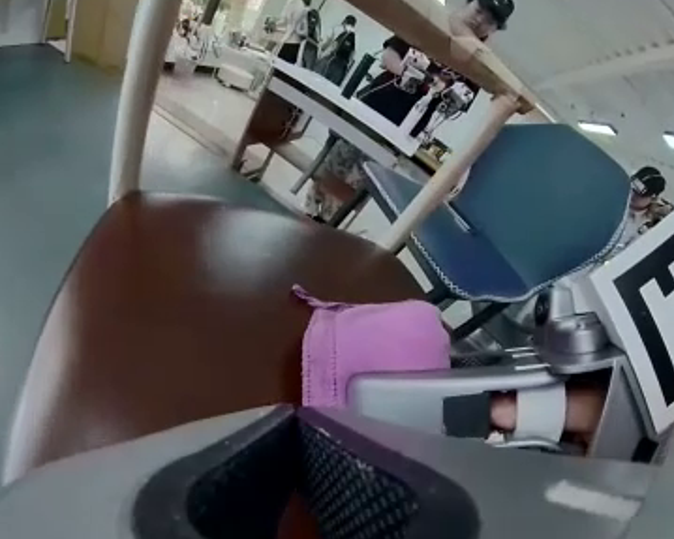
depth of point 361,141
Give it in centimeters.
Close to 93.4 cm.

Tell me how far into the scene point 410,361 sits, measured from the camera. Give it in centimeters.
The camera is 15.7 cm from point 410,361.

Find the distance between point 318,496 and the camera. Give it in centimeters.
8.4 cm from the camera.

Can you measure point 141,355 to point 318,496 in centimeters?
roughly 12.1 cm

How far is point 496,397 from me, looking through this camera in centimeters?
It's 11.0 cm away.

Estimate how far from the lens point 141,355 is. Give it in centimeters.
It's roughly 13.5 cm from the lens.

Tell me the distance from the viewpoint to point 475,256. Give it in centimeters.
Point 475,256 sits about 59.0 cm away.

Now find how far point 361,141 is from point 410,361. Give it in centimeters.
About 91.9 cm, straight-line.

